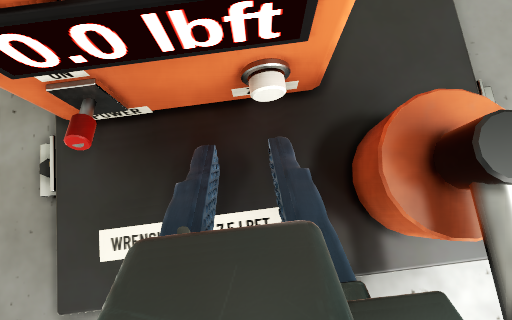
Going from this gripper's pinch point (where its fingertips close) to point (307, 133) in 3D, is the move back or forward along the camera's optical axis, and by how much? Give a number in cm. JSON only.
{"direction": "forward", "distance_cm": 4.5}

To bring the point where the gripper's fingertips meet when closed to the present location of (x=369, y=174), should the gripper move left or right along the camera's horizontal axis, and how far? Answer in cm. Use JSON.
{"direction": "right", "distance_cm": 7.0}

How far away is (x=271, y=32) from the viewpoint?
133 millimetres

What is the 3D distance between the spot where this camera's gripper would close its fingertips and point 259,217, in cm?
5.4

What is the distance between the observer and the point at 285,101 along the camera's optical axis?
0.218m

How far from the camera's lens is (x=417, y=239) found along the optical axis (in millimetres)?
199

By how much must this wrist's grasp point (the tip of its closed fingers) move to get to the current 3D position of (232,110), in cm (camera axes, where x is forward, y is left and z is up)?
(4.9, 1.0, 3.2)

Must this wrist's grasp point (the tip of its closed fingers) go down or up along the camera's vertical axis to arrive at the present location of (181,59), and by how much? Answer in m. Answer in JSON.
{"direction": "up", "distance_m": 0.046}

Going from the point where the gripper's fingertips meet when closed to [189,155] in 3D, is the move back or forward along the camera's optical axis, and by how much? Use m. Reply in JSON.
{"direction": "forward", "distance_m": 0.044}

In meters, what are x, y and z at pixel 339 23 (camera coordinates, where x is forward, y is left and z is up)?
(0.140, -0.038, 0.062)

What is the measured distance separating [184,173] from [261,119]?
0.212 feet

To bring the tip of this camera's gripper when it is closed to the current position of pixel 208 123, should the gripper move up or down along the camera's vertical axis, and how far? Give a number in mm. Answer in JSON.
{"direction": "up", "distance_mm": 23}

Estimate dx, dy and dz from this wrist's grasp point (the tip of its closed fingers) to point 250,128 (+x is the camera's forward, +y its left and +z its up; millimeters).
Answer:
(47, -3, 19)

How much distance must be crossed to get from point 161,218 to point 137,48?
11.4 cm

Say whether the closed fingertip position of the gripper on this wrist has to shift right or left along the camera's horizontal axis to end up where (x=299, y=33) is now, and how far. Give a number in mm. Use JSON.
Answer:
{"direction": "right", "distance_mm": 26}

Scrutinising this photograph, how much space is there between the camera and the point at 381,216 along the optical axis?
184 millimetres

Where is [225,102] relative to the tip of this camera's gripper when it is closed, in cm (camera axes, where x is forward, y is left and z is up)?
(5.0, 1.5, 3.8)

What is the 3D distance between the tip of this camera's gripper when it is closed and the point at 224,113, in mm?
59

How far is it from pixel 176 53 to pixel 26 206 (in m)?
0.181

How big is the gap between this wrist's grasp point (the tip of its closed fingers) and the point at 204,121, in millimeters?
61
